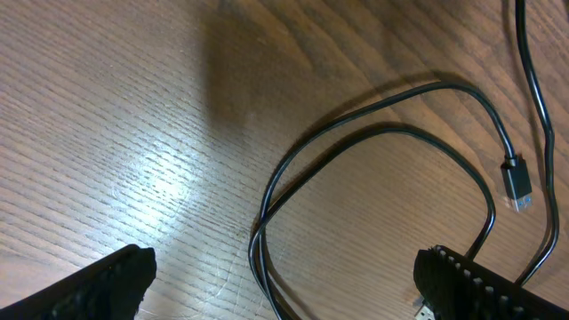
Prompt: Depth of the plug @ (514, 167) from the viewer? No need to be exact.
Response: ~20 cm

